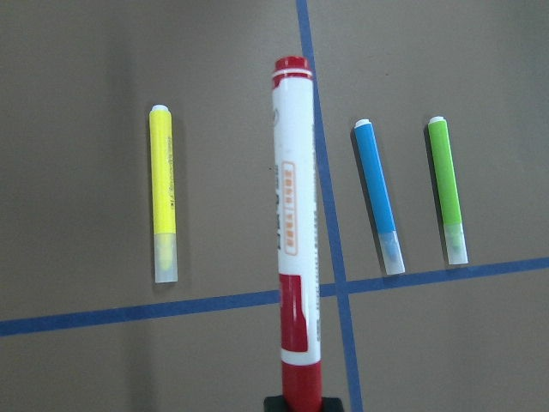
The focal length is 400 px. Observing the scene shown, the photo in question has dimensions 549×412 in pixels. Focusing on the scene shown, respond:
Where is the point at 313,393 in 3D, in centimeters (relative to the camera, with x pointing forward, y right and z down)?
(14.1, 1.4, 6.6)

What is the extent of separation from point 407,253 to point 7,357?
30.7 centimetres

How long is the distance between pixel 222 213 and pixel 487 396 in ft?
0.90

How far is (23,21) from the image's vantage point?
0.30m

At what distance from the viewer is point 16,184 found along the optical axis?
0.28 meters

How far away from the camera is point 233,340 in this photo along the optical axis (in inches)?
11.70

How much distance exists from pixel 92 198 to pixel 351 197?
0.20 m

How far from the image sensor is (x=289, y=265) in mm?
140

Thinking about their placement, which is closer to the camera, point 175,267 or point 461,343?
point 175,267

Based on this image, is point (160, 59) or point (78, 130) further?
point (160, 59)

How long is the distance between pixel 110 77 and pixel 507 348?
40.3cm

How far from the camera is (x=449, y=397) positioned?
0.33m

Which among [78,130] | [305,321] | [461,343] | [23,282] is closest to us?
[305,321]

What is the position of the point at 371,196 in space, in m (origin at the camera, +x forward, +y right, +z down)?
(0.333, 0.081, -0.009)

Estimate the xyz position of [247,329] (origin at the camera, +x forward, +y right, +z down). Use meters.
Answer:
(0.301, -0.020, 0.092)

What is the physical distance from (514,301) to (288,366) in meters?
0.30

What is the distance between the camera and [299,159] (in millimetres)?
138

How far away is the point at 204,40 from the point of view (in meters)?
0.33

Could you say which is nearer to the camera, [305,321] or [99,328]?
[305,321]

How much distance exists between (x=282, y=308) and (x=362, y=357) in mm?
205

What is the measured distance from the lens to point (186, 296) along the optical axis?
11.59 inches

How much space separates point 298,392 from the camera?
140mm

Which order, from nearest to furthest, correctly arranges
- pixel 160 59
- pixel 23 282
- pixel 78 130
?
pixel 23 282
pixel 78 130
pixel 160 59
